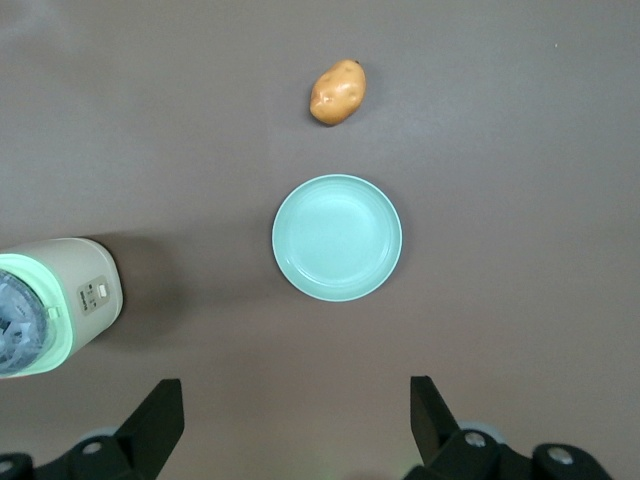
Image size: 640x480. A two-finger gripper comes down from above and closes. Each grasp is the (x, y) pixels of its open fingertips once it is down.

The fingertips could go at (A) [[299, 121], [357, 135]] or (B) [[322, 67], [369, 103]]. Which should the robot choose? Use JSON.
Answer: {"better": "B", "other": "slips"}

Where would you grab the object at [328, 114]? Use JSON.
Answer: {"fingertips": [[319, 71], [357, 119]]}

